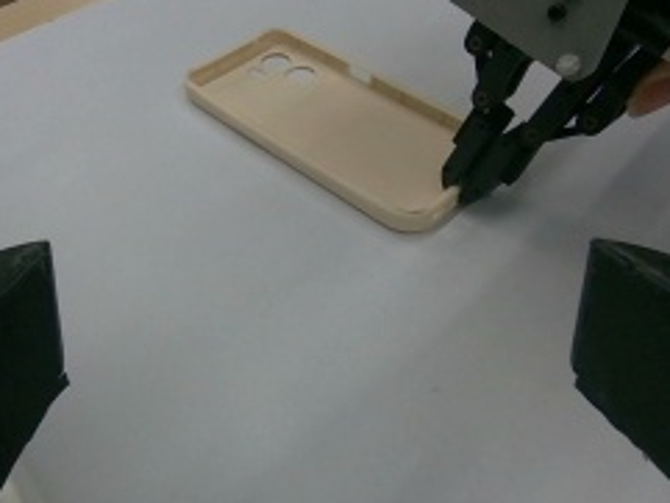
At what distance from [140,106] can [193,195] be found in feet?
0.276

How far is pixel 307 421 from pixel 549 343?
0.323 ft

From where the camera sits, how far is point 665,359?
0.081m

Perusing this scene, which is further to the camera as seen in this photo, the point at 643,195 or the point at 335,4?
the point at 335,4

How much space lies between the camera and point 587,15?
0.565 feet

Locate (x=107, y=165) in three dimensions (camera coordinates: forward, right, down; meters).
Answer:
(0.298, -0.118, -0.044)

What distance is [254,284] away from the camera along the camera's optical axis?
0.831ft

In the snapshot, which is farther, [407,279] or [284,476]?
[407,279]

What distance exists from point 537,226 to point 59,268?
214 mm

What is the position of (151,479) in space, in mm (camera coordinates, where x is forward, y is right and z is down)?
(197, -61, 75)

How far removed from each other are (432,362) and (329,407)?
4.3 centimetres

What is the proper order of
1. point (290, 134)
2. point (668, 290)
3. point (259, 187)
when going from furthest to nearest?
point (290, 134) > point (259, 187) > point (668, 290)

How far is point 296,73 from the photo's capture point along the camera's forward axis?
1.171ft

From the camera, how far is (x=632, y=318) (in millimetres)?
85

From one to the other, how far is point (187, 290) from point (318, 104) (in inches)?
5.62

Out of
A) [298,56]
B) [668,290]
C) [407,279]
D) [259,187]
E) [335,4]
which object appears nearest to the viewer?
[668,290]

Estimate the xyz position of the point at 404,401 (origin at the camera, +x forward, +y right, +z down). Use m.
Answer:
(0.222, 0.024, 0.053)

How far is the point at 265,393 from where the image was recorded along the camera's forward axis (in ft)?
0.723

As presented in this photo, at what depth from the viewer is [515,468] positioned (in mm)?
209

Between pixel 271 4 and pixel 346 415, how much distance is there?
12.30 inches

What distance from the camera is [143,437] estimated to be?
20.6cm

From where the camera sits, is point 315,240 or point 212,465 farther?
point 315,240

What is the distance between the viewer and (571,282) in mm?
263
